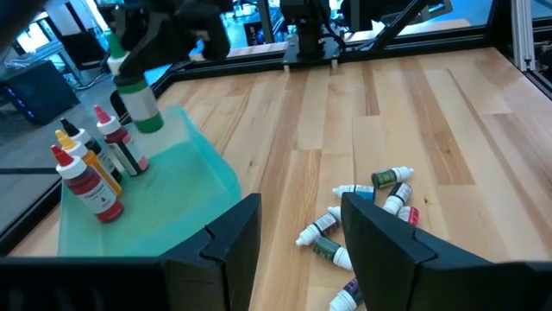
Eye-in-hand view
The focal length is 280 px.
the point at <395, 189> depth ... 12.1 inches
the point at <171, 156> depth ... 18.4 inches
the point at <218, 204> depth ... 11.5 inches
the point at <29, 246> depth ... 14.6 inches
the point at <408, 60> depth ... 22.3 inches
